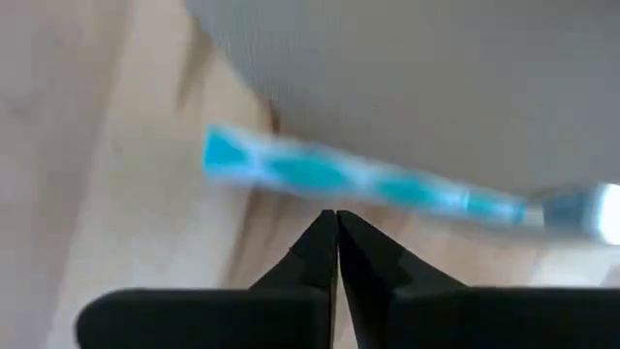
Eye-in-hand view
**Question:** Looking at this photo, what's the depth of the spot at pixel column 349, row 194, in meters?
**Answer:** Roughly 0.118m.

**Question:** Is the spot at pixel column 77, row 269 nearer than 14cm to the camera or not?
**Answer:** Yes.

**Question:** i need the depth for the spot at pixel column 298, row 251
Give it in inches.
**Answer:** The camera is 2.9in from the spot at pixel column 298, row 251.

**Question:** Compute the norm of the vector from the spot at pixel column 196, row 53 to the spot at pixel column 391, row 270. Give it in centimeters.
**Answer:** Around 8.7cm, point to point.

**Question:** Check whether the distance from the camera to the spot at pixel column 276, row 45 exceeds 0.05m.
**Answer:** Yes.

